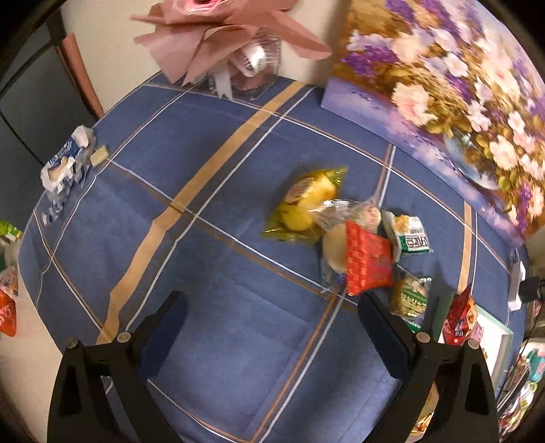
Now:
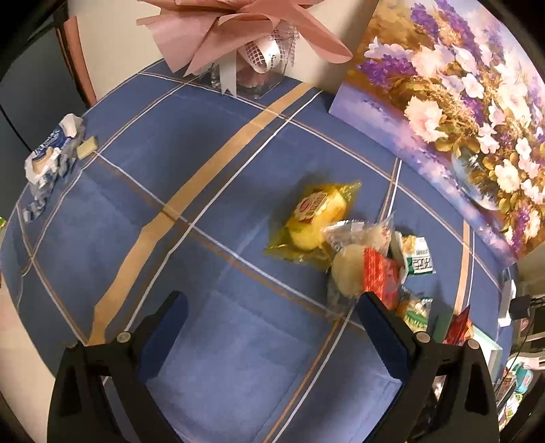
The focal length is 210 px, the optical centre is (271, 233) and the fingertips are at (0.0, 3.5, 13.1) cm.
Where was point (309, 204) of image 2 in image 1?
[297, 189]
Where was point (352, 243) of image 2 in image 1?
[339, 222]
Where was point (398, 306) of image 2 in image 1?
[393, 284]
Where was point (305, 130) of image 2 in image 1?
[298, 125]
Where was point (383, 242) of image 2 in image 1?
[369, 218]
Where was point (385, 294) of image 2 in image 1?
[378, 272]
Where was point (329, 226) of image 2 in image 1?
[317, 208]
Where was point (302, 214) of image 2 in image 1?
[291, 198]
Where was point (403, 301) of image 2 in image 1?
[399, 279]
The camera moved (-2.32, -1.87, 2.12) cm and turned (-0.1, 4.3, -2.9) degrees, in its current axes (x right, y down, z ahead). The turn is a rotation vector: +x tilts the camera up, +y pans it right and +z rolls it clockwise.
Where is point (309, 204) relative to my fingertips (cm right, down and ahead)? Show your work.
Match in image 1: (297, 189)
Lens distortion: small
Without the rotation = (297, 189) rotated by (0.1, -4.3, 2.9) degrees = (283, 190)
Disparity in x = 283 - 309 = -26 px
Pixels from centre = 283 - 271 = 12 px
Depth = (focal length * move right - pixels from centre * move ahead) / disparity = (210 * (-2.32) - 12 * 2.12) / (-26) = (-487.2 - 25.44) / (-26) = -512.64 / (-26) = 19.7 cm
Right of the camera = (x - centre x) * depth / focal length = (309 - 271) * 19.7 / 210 = 3.6 cm
Down from the camera = (y - centre y) * depth / focal length = (204 - 233) * 19.7 / 210 = -2.7 cm
Offset = (right, down, depth) - fingertips = (3.6, -2.7, 19.7) - (0.0, 3.5, 13.1) = (3.6, -6.2, 6.6) cm
Is that point where the fingertips would close? no
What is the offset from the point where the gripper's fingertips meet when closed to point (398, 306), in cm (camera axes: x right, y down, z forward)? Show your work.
Match in image 1: (393, 284)
Lens distortion: too large to triangulate
Depth by eye: about 21.0 cm
Right of the camera: about 15.4 cm
Down from the camera: about 8.8 cm
Offset = (right, down, depth) - fingertips = (15.4, 8.8, 21.0) - (0.0, 3.5, 13.1) = (15.4, 5.3, 7.9) cm
Is that point where the fingertips would close? no
